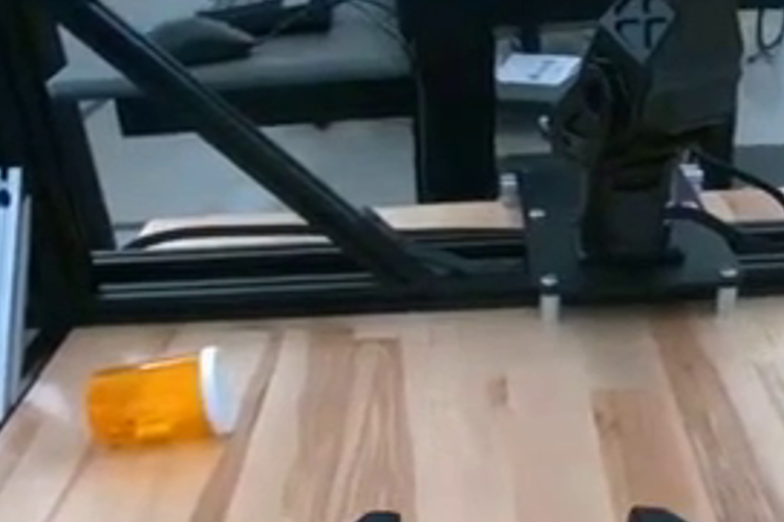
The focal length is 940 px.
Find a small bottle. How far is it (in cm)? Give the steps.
Position in the image: (162, 402)
Edges: (87, 419), (230, 387)
Size in the image = √((230 − 87)² + (419 − 387)²) = 147 px
True size ≈ 7.5 cm
Distance from the camera = focal length × true size / size in the image = 940 × 7.5 / 147 = 48.0 cm
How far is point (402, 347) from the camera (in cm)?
55.8
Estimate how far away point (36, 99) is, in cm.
53.2
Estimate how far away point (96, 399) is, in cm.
47.6
